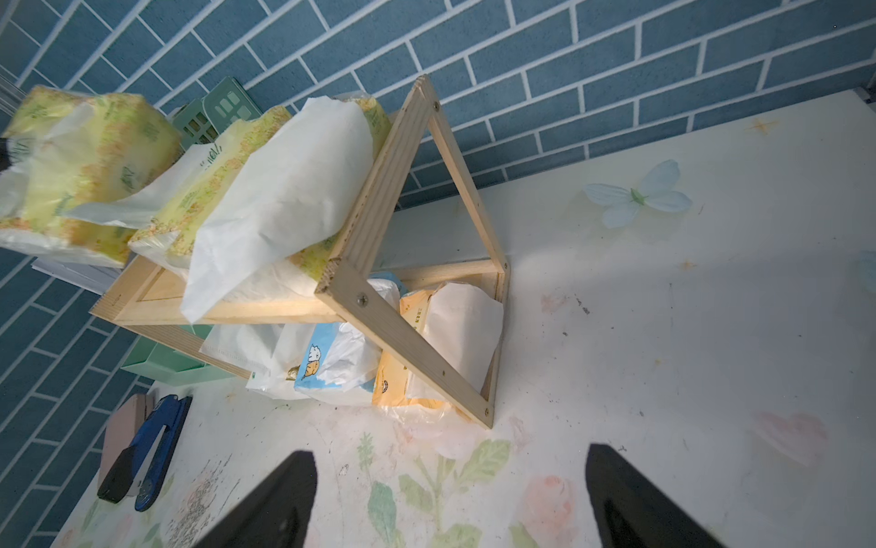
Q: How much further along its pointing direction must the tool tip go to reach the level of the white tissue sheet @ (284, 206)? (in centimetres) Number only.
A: 7.3
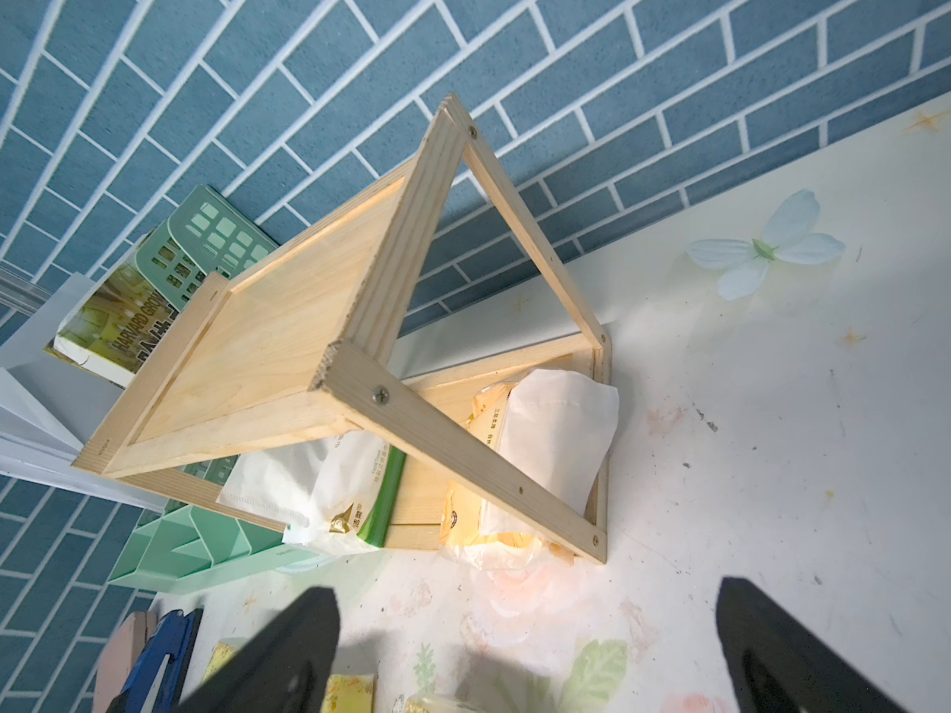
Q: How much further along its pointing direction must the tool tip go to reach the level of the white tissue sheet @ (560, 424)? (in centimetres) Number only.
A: 17.8
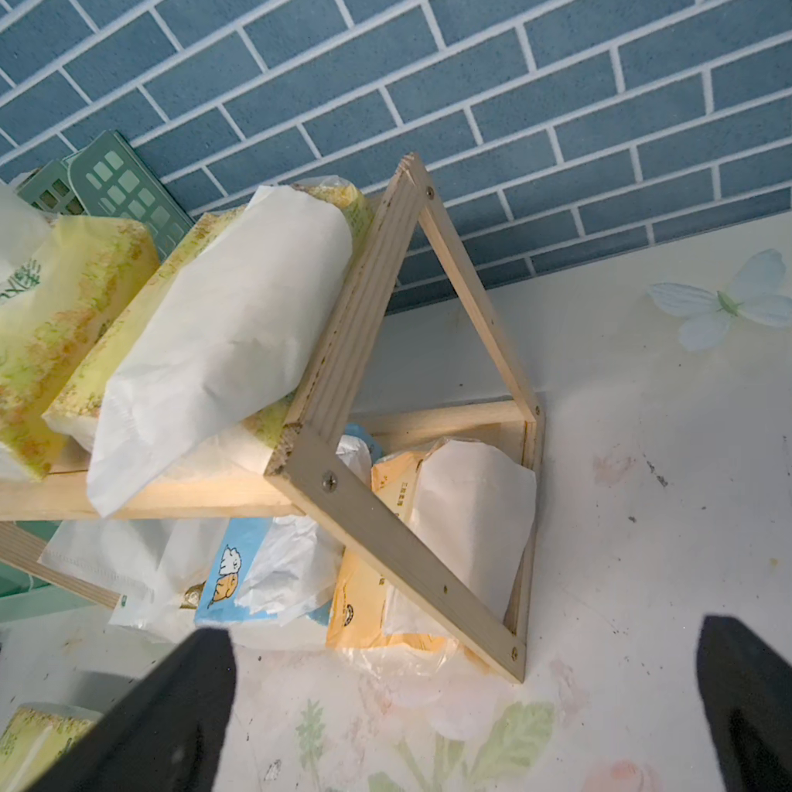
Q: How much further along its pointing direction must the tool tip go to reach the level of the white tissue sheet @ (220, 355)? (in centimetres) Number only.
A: 8.5
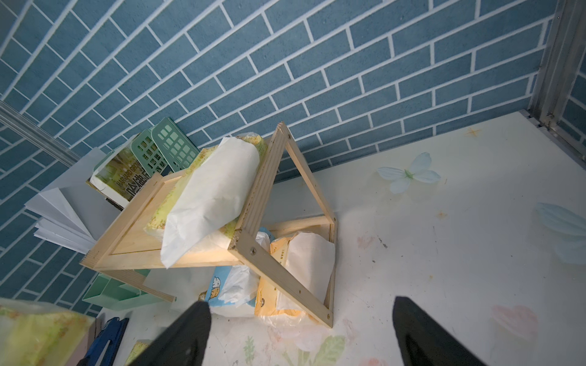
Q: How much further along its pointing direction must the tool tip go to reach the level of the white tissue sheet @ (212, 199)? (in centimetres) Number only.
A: 9.0
